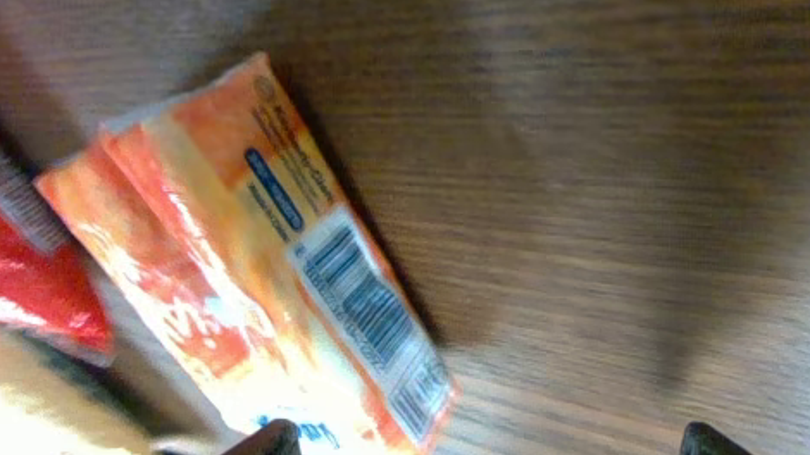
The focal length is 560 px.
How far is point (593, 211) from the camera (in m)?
0.087
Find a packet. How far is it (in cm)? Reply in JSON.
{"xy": [199, 199], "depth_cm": 8.2}
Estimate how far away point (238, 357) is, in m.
0.105
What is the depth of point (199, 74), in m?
0.108
